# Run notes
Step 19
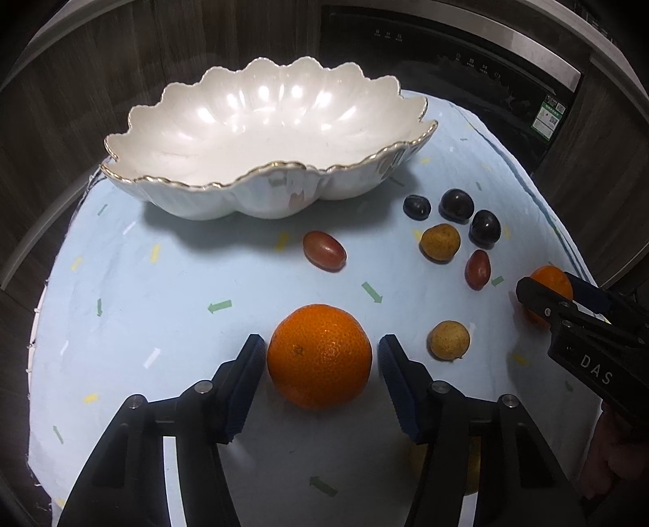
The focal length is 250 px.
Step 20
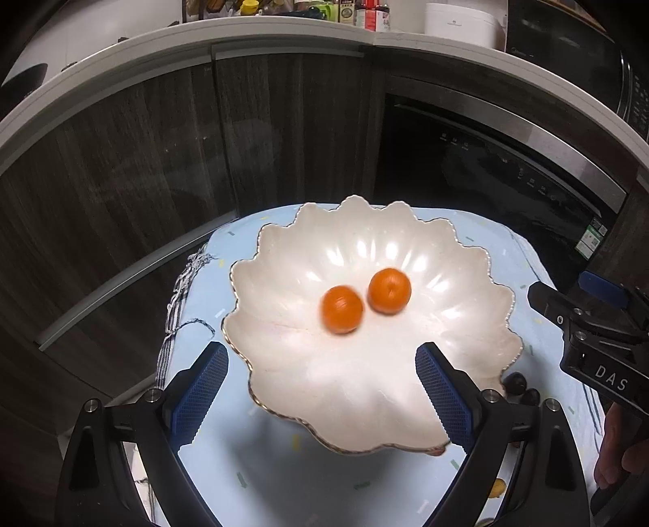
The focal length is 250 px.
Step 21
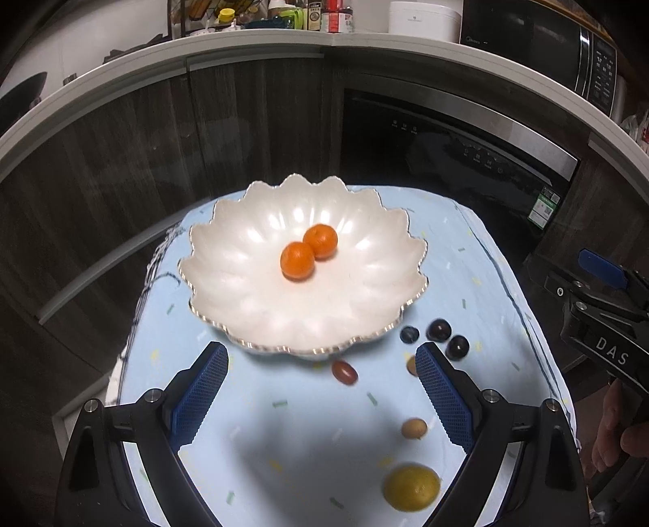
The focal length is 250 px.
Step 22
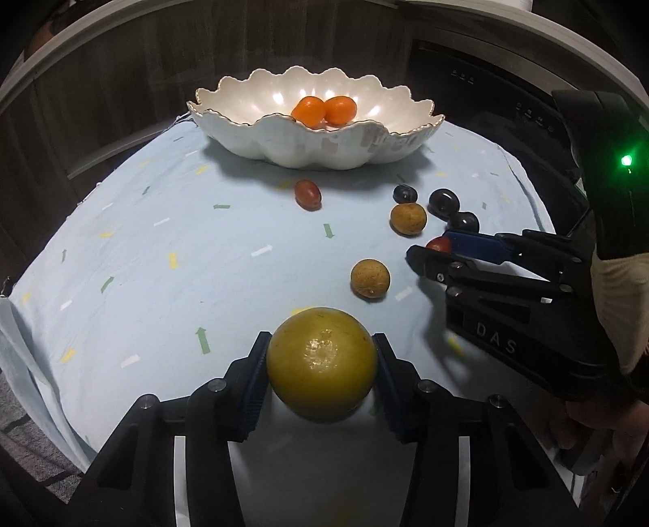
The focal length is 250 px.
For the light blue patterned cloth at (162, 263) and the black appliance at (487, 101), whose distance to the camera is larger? the black appliance
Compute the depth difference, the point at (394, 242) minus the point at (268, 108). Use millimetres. -118 millimeters
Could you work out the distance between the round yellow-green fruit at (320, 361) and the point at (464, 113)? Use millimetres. 630 millimeters
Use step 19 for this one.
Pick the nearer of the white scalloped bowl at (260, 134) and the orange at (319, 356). the orange
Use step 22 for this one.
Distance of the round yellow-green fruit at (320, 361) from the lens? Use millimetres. 85 millimeters
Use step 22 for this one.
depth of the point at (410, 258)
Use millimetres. 162 millimeters
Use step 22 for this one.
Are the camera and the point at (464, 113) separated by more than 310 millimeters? yes
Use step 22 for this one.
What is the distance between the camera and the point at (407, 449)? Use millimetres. 97 millimeters
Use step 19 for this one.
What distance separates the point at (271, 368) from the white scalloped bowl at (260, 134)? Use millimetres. 231 millimeters
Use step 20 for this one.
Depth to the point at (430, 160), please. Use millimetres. 502 millimeters
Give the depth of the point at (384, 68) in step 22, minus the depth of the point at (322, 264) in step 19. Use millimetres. 368 millimeters
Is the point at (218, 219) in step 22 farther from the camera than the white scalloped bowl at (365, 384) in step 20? no
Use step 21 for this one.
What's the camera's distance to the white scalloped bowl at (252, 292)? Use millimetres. 298 millimeters
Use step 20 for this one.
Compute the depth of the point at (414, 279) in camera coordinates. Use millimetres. 295 millimeters
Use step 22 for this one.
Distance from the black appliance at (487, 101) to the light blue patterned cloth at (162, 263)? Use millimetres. 630 millimeters
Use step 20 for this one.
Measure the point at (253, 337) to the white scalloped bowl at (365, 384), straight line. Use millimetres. 111 millimeters
